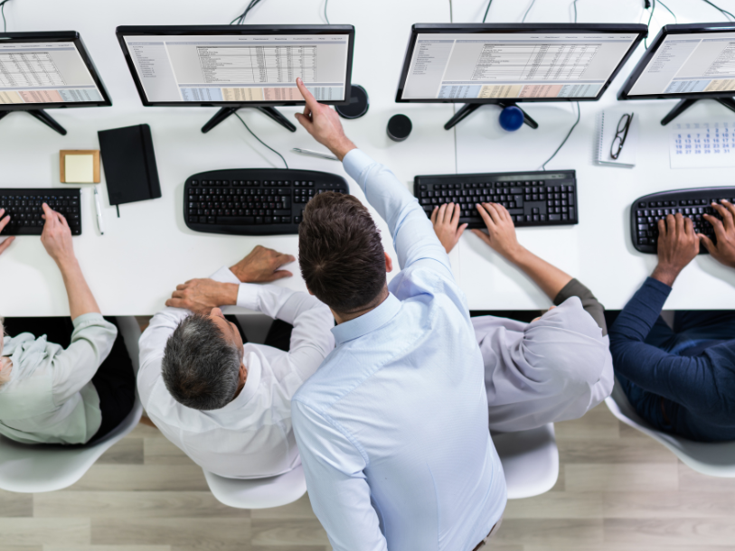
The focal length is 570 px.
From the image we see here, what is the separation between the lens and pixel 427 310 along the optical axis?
1283 mm

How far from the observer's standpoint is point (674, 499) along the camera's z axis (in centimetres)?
230

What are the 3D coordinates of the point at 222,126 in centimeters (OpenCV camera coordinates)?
(-45, -47, 182)

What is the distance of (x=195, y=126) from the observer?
1.82 metres

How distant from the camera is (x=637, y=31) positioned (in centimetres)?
139

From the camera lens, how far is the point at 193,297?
1.71m

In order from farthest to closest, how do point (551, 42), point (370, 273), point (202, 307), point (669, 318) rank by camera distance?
point (669, 318), point (202, 307), point (551, 42), point (370, 273)

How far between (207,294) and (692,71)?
1532 mm

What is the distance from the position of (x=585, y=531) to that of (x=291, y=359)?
5.09 ft

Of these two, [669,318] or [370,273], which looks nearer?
[370,273]

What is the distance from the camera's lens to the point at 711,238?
1.73m

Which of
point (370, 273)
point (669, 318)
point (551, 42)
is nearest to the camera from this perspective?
point (370, 273)

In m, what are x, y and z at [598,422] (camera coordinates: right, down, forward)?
(0.95, 0.61, 2.33)

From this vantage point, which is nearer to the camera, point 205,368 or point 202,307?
point 205,368

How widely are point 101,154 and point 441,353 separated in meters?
1.25

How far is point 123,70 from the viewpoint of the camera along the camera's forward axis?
1830 mm

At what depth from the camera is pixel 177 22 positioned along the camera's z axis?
179 cm

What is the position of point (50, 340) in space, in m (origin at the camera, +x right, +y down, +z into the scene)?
(-1.07, 0.22, 1.98)

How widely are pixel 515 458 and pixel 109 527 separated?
1712 mm

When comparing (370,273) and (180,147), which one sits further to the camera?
(180,147)

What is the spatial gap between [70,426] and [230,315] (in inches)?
22.7

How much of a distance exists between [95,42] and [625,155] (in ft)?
5.58

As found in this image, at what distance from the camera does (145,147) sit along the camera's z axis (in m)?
1.80
